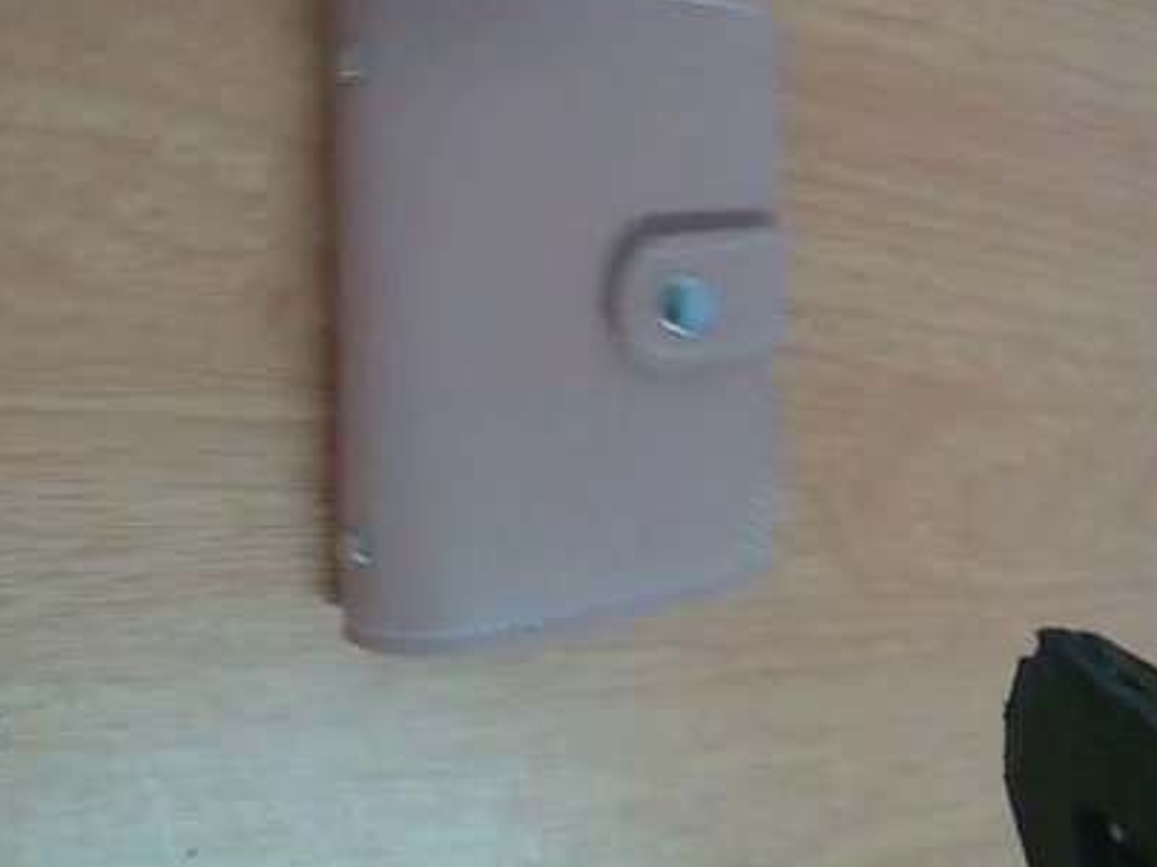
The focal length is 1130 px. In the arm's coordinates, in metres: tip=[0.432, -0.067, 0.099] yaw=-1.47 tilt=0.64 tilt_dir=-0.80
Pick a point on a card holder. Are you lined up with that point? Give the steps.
Card holder: pixel (564, 179)
Spot straight below the gripper: (209, 467)
Gap right in the image ~ 0.049 m
Gap up in the image ~ 0.045 m
Image right, in the arm's axes = (cos(yaw), sin(yaw)) = (cos(-1.47), sin(-1.47)) = (0.101, -0.995)
Image up, in the arm's axes = (-sin(yaw), cos(yaw)) = (0.995, 0.101)
Move = gap right * image right + gap up * image up = 0.049 * (0.101, -0.995) + 0.045 * (0.995, 0.101) = (0.050, -0.044) m
Goal = tip + move = (0.432, -0.067) + (0.050, -0.044) = (0.482, -0.111) m
Distance to move = sqrt(0.050**2 + (-0.044)**2) = 0.067 m
Lined up (within 0.02 m)? 0.067 >= 0.02, so no
